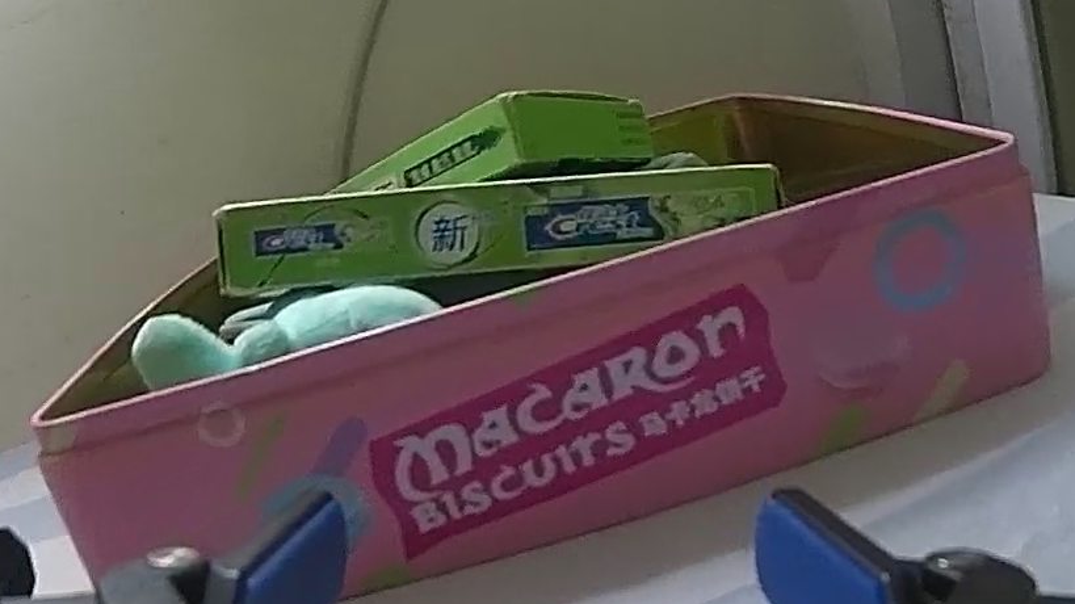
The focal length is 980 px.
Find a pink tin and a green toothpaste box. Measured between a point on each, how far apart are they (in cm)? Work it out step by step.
Pink tin: pixel (641, 385), depth ≈ 24.4 cm
Green toothpaste box: pixel (583, 218), depth ≈ 33.1 cm
Offset in the image plane ≈ 5.0 cm
Depth offset = 33.1 − 24.4 = 8.7 cm
Straight-line distance = √(offset in the image plane² + depth offset²) = √(5.0² + 8.7²) = 10.0 cm
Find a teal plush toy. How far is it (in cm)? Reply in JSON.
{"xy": [175, 349], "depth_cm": 28.7}
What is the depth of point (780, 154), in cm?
48.4
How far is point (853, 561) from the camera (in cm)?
10.4
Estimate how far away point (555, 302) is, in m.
0.236
